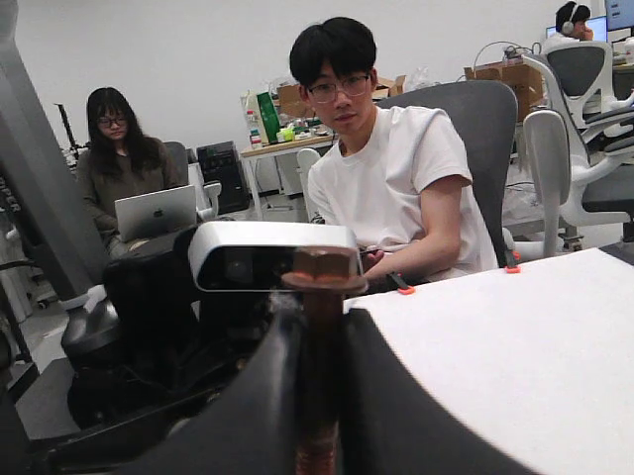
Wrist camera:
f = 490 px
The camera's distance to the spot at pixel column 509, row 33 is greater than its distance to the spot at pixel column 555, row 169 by 262 centimetres.
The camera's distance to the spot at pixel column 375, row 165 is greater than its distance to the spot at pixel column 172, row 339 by 82 centimetres.
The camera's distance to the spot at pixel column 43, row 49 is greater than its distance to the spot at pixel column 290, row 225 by 329 centimetres.
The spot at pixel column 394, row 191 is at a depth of 105 centimetres.
